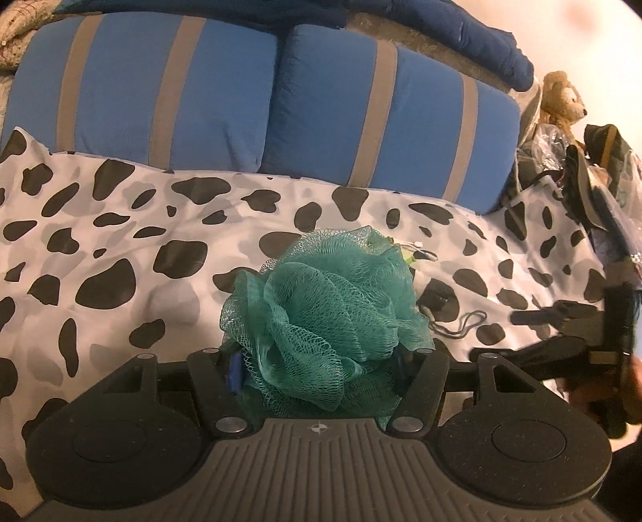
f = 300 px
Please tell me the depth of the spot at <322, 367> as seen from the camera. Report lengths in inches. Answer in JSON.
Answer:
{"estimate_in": 4.2}
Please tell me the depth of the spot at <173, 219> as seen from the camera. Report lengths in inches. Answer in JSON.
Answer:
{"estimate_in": 16.7}
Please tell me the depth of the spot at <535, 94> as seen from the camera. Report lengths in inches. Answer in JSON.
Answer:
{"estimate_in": 24.3}
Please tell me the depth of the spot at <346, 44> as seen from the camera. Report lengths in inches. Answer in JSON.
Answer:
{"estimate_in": 17.7}
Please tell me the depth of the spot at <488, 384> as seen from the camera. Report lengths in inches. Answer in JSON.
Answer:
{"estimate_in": 2.8}
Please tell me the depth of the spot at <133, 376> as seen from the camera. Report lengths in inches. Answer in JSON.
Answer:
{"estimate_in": 3.0}
